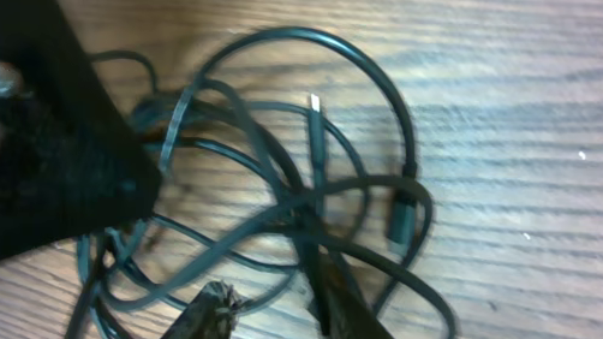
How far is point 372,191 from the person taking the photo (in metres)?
0.17

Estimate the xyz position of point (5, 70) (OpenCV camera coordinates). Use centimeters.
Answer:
(-5.1, -1.7, 6.5)

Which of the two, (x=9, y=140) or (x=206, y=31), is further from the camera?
(x=206, y=31)

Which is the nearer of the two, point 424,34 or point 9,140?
point 9,140

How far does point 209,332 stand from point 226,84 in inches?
5.28

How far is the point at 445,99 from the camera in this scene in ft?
0.56

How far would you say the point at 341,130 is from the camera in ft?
0.58

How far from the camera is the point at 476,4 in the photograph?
17.1cm

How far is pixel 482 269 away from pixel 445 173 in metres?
0.04

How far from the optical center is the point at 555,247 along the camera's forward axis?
6.28 inches

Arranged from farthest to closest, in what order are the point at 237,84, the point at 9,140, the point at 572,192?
the point at 237,84
the point at 572,192
the point at 9,140

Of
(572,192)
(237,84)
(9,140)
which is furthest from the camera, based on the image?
(237,84)

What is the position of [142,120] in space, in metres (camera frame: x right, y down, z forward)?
(-0.081, -0.025, 0.194)

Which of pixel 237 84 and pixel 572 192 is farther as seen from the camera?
pixel 237 84

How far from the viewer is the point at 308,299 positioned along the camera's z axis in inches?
6.92

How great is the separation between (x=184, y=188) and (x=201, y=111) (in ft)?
0.13

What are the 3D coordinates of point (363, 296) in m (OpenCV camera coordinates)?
(0.027, 0.055, 0.172)

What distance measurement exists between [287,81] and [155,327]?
0.14m

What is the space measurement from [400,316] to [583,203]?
8.6 cm

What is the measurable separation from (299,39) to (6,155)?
0.459ft

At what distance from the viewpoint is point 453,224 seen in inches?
6.57

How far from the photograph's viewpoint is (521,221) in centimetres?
16.2

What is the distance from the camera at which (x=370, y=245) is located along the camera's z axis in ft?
0.56
